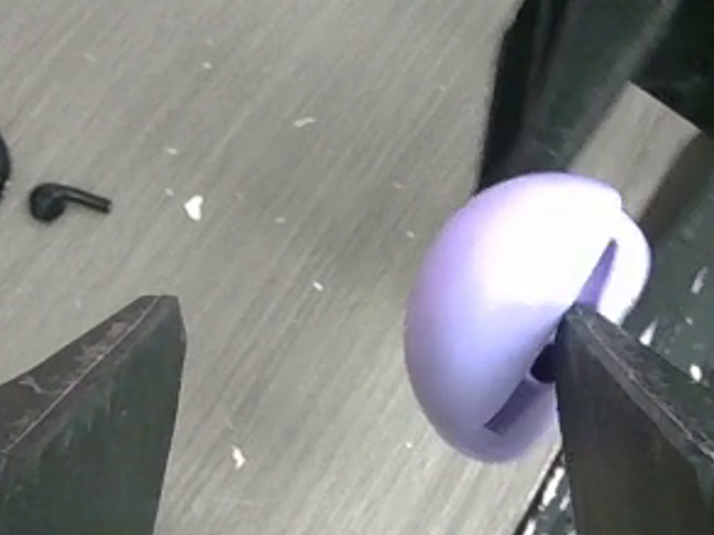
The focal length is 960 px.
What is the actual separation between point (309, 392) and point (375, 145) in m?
0.117

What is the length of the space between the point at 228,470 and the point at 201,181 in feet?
0.401

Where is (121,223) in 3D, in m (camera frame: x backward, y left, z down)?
(-0.405, 0.099, -0.019)

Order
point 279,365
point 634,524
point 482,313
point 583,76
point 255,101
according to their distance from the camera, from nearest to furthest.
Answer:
point 634,524, point 482,313, point 583,76, point 279,365, point 255,101

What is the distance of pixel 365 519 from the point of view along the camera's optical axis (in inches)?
15.67

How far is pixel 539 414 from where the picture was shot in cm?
15.4

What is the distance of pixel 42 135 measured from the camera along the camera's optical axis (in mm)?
406

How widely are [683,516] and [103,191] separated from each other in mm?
350

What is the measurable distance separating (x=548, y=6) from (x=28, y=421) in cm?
14.0

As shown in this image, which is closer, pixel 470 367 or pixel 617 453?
pixel 617 453

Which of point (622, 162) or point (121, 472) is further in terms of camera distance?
point (622, 162)

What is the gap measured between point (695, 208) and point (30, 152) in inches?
12.19

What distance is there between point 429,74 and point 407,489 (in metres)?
0.193

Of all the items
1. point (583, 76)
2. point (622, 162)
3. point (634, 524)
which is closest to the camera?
point (634, 524)

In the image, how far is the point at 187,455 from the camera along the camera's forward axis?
38.8 cm

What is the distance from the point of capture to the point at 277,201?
1.387 feet

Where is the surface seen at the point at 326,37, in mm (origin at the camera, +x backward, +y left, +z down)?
(-449, 14, -109)

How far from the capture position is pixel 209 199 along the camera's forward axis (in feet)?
1.365

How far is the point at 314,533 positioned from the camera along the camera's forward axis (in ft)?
1.286

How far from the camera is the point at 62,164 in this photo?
1.329 feet

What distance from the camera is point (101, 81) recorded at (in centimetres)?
41.8

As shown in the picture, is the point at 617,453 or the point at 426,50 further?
the point at 426,50

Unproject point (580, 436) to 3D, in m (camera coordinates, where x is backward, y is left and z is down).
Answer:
(-0.132, -0.031, 0.023)
